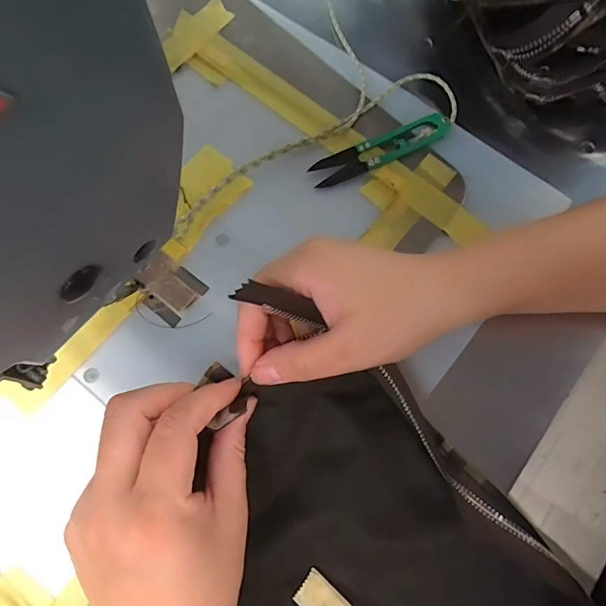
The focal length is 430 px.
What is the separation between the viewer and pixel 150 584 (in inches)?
6.24

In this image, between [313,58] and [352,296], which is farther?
[313,58]

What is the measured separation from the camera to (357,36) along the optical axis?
0.374m

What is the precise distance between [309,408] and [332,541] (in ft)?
0.239

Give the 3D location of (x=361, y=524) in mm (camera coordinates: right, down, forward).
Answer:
(32, 121, 233)

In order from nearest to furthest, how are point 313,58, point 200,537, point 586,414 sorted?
1. point 200,537
2. point 586,414
3. point 313,58

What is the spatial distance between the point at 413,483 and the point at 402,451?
0.019 metres

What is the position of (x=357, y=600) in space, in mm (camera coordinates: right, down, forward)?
(29, 159, 227)

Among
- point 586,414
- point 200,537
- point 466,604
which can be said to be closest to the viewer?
point 200,537

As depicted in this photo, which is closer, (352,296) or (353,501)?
(352,296)

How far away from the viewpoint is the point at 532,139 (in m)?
0.349

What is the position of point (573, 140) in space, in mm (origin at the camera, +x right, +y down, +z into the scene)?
(226, -136, 356)

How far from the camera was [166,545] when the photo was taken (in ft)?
0.522

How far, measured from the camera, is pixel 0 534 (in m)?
0.233

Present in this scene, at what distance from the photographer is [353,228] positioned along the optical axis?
0.291 metres

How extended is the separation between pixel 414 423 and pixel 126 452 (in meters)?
0.152

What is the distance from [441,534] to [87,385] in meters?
0.223

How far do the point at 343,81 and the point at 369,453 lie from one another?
0.870 ft

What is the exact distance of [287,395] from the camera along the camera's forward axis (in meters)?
0.232

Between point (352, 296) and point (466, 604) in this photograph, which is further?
point (466, 604)

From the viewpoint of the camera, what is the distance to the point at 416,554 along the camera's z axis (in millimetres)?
234

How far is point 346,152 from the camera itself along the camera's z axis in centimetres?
30.4

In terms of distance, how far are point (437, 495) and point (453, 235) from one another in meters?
0.166
